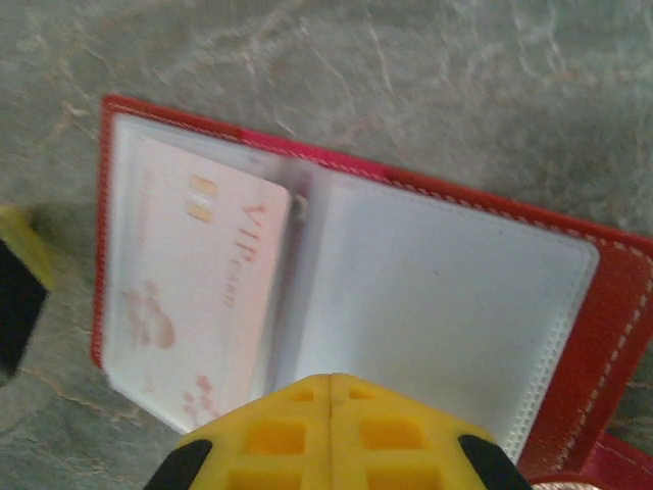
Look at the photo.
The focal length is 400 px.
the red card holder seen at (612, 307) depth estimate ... 7.8 centimetres
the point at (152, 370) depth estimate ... 14.7 centimetres
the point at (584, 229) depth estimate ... 7.8 centimetres
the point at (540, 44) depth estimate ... 7.7 centimetres
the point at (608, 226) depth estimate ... 7.7 centimetres
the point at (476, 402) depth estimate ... 9.4 centimetres
